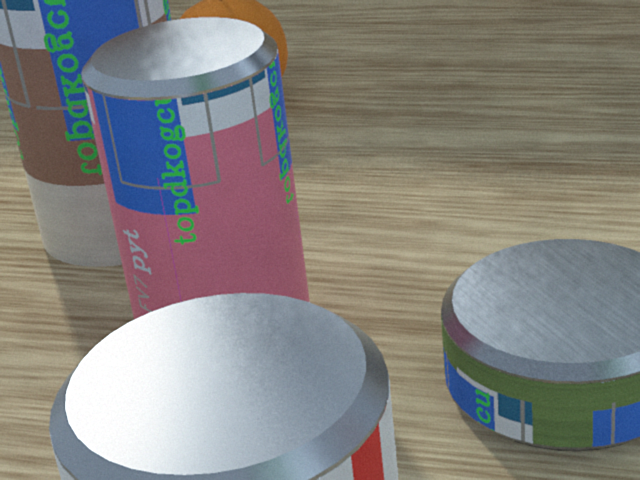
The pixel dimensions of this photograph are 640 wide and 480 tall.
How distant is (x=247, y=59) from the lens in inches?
14.82

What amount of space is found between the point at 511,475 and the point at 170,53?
176mm

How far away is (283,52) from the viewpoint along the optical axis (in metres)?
0.64

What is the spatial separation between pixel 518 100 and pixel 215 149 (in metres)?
0.29

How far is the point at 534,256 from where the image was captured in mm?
419

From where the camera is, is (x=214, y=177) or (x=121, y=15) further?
(x=121, y=15)

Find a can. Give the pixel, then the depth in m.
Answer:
(197, 161), 0.376 m

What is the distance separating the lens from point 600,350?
0.37 metres

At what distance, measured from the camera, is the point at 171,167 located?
1.238 feet

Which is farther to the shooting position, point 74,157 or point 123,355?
point 74,157

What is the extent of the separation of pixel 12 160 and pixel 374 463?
453 mm

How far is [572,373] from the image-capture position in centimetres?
36.1

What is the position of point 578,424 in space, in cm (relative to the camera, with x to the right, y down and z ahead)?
(8.1, 5.8, 36.9)

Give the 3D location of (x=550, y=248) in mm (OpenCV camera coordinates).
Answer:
(83, 3, 423)

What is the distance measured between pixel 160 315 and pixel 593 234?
0.29 metres

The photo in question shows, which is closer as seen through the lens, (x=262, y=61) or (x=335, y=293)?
(x=262, y=61)

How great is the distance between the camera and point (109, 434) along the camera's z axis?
0.21 meters

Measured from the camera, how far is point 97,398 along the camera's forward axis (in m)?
0.22
